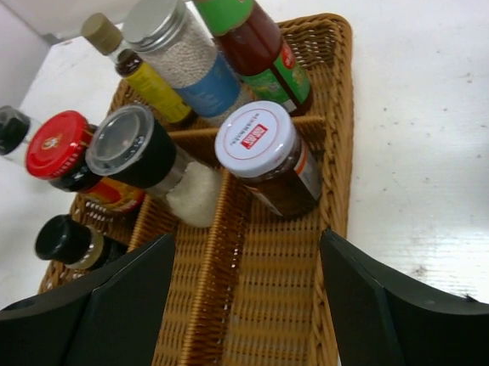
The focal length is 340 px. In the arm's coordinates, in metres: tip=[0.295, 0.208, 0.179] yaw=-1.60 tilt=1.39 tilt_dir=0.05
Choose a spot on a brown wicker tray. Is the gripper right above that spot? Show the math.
Brown wicker tray: at (247, 329)
Going straight down, the gripper lands at: (311, 288)
Error right in the image ~ -0.074 m
Error up in the image ~ -0.016 m
Image right, in the arm's axes = (cos(yaw), sin(yaw)) = (cos(-1.60), sin(-1.60)) = (-0.029, -1.000)
Image up, in the arm's axes = (-sin(yaw), cos(yaw)) = (1.000, -0.029)
Move = error right * image right + error up * image up = -0.074 * (-0.029, -1.000) + (-0.016) * (1.000, -0.029) = (-0.014, 0.074) m
Target = tip + move = (0.295, 0.208) + (-0.014, 0.074) = (0.281, 0.282) m
Distance to move = sqrt((-0.014)**2 + 0.074**2) = 0.075 m
Lined up (within 0.02 m)? 0.075 >= 0.02, so no
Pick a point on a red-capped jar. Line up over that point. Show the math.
Red-capped jar: at (56, 150)
Going straight down, the gripper lands at: (311, 288)
Error right in the image ~ -0.178 m
Error up in the image ~ 0.113 m
Image right, in the arm's axes = (cos(yaw), sin(yaw)) = (cos(-1.60), sin(-1.60)) = (-0.029, -1.000)
Image up, in the arm's axes = (-sin(yaw), cos(yaw)) = (1.000, -0.029)
Move = error right * image right + error up * image up = -0.178 * (-0.029, -1.000) + 0.113 * (1.000, -0.029) = (0.118, 0.175) m
Target = tip + move = (0.295, 0.208) + (0.118, 0.175) = (0.413, 0.383) m
Distance to move = sqrt(0.118**2 + 0.175**2) = 0.211 m
Lined up before the move (within 0.02 m)? 0.211 >= 0.02, so no
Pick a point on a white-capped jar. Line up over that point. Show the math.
White-capped jar: at (260, 147)
Going straight down, the gripper lands at: (311, 288)
Error right in the image ~ -0.015 m
Error up in the image ~ 0.091 m
Image right, in the arm's axes = (cos(yaw), sin(yaw)) = (cos(-1.60), sin(-1.60)) = (-0.029, -1.000)
Image up, in the arm's axes = (-sin(yaw), cos(yaw)) = (1.000, -0.029)
Move = error right * image right + error up * image up = -0.015 * (-0.029, -1.000) + 0.091 * (1.000, -0.029) = (0.091, 0.012) m
Target = tip + move = (0.295, 0.208) + (0.091, 0.012) = (0.386, 0.220) m
Distance to move = sqrt(0.091**2 + 0.012**2) = 0.092 m
Lined up before the move (within 0.02 m)? 0.092 >= 0.02, so no
